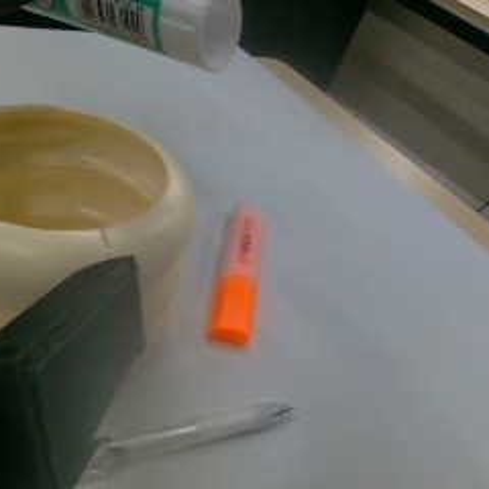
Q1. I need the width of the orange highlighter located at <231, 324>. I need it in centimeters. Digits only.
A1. 2.0

